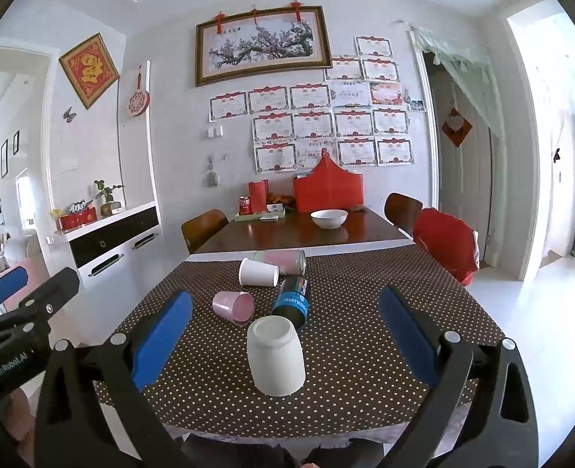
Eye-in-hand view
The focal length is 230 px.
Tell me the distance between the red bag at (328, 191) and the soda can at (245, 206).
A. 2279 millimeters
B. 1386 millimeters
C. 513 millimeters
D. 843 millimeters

C

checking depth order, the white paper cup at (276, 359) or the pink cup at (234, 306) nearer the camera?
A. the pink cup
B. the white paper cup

B

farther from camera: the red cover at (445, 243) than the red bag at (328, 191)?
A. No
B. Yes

A

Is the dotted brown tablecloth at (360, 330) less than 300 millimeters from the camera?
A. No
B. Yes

A

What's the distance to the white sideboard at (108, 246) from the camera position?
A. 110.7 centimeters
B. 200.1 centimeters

A

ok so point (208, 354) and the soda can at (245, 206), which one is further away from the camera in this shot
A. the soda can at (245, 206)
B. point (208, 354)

A

